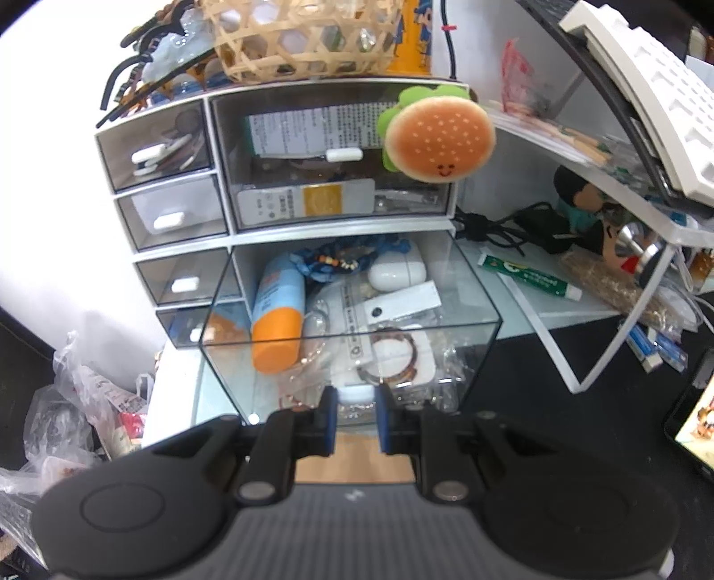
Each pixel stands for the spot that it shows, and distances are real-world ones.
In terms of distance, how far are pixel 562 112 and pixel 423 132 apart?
0.22m

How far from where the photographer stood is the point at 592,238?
0.31m

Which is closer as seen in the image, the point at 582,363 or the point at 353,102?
the point at 353,102

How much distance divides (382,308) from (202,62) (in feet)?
0.66

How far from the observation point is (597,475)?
0.05 m

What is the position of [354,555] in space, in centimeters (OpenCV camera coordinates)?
(0.0, 3.9, 4.3)

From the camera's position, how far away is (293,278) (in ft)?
0.74

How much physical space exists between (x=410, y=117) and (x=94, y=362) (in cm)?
61.3

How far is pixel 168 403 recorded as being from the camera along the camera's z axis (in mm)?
208

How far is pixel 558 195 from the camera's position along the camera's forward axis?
36.7cm

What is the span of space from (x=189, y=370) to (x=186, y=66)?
216 mm

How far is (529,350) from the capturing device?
0.777 ft

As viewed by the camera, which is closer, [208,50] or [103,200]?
[208,50]

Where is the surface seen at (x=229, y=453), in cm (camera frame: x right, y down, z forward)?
(-3.3, 3.6, 7.7)

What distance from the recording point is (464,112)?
131mm

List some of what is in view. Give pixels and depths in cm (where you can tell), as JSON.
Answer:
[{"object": "burger plush", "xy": [440, 136], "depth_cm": 13.8}, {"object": "orange cap", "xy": [278, 321], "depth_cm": 19.9}, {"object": "white drawer cabinet", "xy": [451, 210], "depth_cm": 20.3}, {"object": "clear plastic drawer", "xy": [487, 312]}, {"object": "white case", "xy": [396, 272], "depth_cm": 21.8}, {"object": "card", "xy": [393, 357]}]

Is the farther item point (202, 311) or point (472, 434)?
point (202, 311)

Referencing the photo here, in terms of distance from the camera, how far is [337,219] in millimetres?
196
